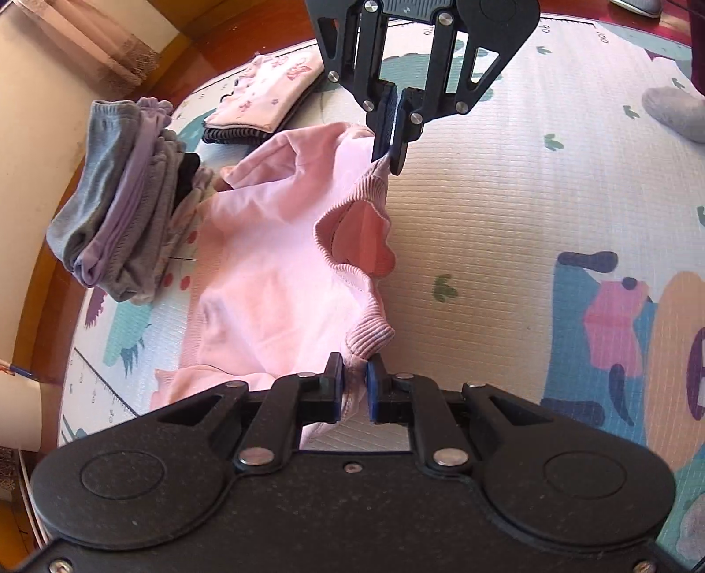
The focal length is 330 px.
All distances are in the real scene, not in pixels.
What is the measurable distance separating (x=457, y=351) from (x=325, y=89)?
43.4 cm

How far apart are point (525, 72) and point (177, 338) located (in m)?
0.574

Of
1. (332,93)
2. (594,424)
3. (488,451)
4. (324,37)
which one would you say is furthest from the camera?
(332,93)

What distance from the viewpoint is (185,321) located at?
39.7 cm

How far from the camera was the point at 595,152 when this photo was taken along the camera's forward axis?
24.3 centimetres

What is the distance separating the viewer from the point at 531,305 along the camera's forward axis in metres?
0.228

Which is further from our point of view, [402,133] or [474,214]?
[474,214]

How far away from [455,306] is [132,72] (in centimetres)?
148.8

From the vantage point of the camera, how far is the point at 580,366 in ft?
0.653

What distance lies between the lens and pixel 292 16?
0.723 metres

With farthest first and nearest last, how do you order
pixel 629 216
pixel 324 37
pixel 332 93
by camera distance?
pixel 332 93, pixel 629 216, pixel 324 37

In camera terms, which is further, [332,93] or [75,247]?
[332,93]

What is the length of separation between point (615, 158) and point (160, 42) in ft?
5.913

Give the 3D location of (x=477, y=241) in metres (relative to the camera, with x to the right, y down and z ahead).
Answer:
(0.105, -0.036, 0.266)

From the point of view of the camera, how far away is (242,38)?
2.717ft

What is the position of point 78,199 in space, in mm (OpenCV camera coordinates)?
(-414, -126, 349)

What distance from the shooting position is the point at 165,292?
441 mm

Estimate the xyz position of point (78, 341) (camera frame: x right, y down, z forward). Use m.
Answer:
(-0.665, 0.139, 0.572)

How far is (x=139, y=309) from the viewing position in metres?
0.464

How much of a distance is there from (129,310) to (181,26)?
156.3 centimetres

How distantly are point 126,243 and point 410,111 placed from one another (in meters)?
0.386

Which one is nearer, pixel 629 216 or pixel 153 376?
pixel 629 216

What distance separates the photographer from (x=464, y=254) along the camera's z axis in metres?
0.266
